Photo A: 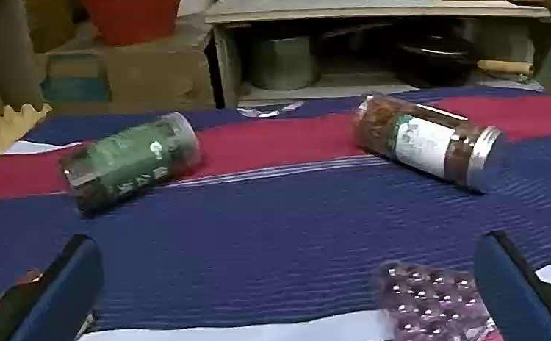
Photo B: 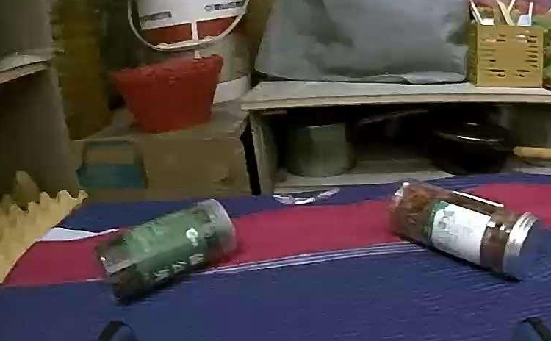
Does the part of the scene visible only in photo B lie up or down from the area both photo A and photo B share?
up
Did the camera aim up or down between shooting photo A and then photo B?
up
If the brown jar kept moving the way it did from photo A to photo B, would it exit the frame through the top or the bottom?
the bottom
